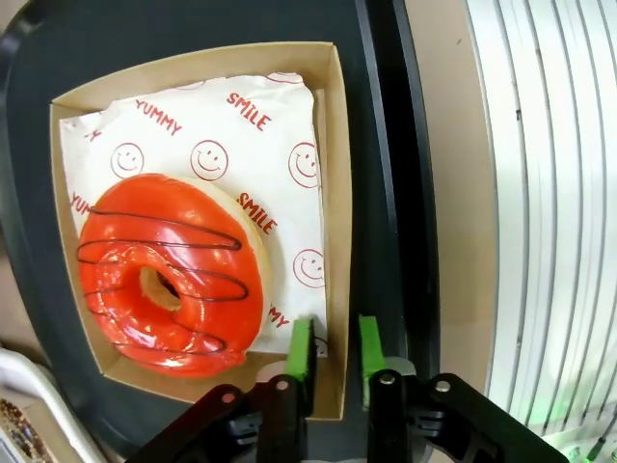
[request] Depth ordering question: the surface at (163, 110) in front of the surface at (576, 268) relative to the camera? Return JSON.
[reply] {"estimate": true}
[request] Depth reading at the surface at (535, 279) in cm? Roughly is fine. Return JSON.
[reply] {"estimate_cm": 25}
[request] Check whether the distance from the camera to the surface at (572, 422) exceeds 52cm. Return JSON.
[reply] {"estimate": false}
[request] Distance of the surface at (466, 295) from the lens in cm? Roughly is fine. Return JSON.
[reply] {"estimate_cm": 15}
